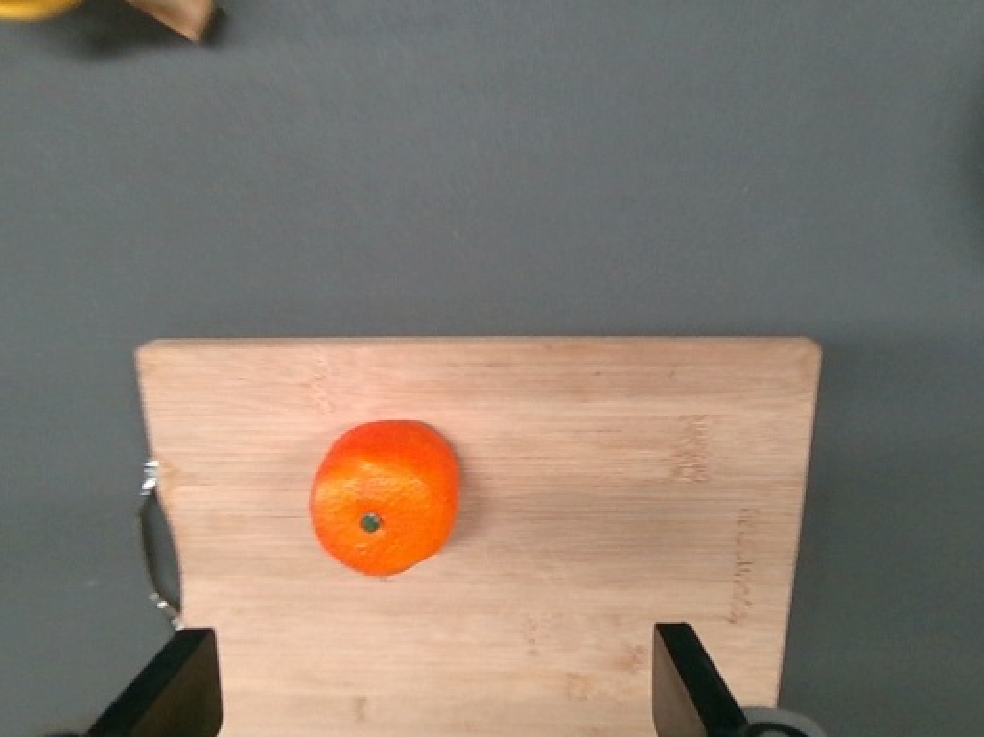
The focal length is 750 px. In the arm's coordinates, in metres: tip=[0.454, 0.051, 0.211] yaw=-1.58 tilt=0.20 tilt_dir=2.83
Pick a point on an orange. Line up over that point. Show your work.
Orange: pixel (384, 499)
Spot straight below the gripper: (488, 403)
Gap right in the picture ≈ -0.044 m
Gap up in the picture ≈ -0.027 m
Picture right, in the arm's axes = (cos(yaw), sin(yaw)) = (cos(-1.58), sin(-1.58)) = (-0.009, -1.000)
Picture up, in the arm's axes = (-sin(yaw), cos(yaw)) = (1.000, -0.009)
Move = gap right · picture right + gap up · picture up = -0.044 · (-0.009, -1.000) + (-0.027) · (1.000, -0.009) = (-0.027, 0.044) m
Goal = tip + move = (0.454, 0.051) + (-0.027, 0.044) = (0.427, 0.095) m
Length of the move = √((-0.027)² + 0.044²) = 0.052 m
Lined up to begin with (within 0.02 m)? 0.052 ≥ 0.02, so no
